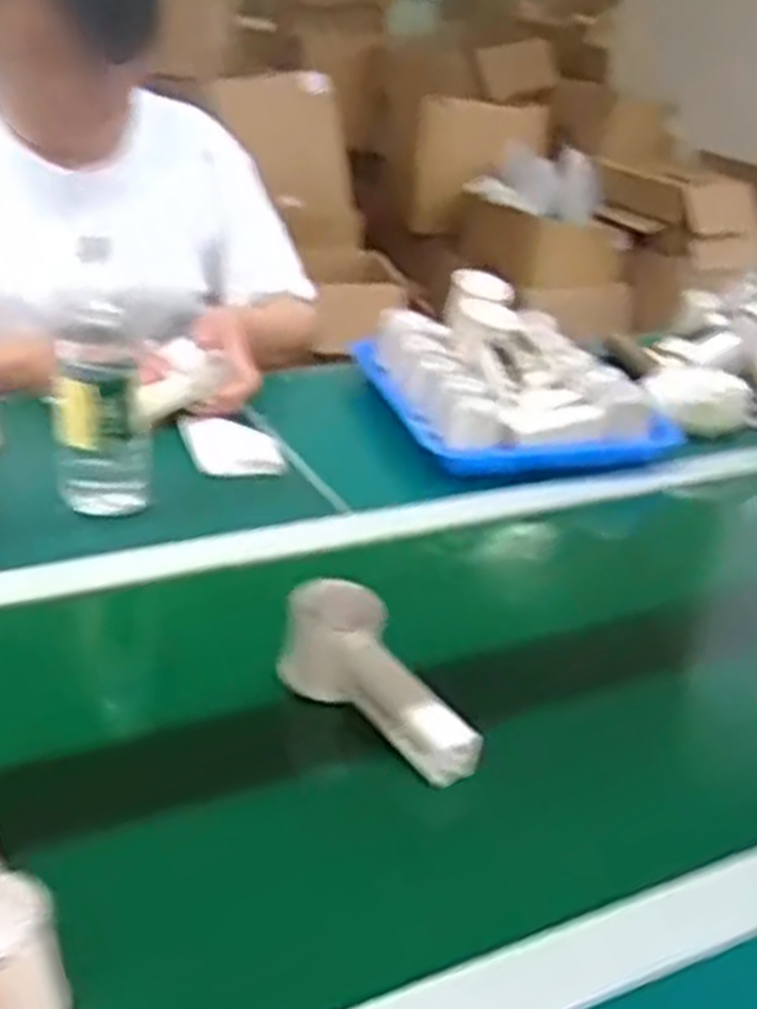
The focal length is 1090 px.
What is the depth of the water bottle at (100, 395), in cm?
86.1
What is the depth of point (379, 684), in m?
0.627
